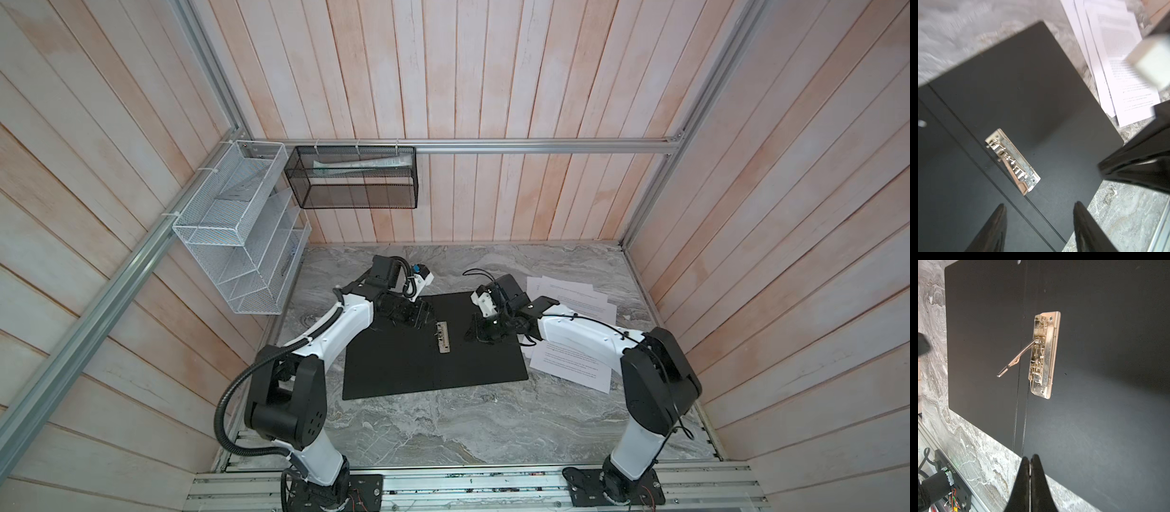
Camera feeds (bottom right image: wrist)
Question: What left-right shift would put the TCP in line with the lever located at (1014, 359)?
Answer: Left 1.8 cm

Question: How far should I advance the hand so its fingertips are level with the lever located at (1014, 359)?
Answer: 13.7 cm

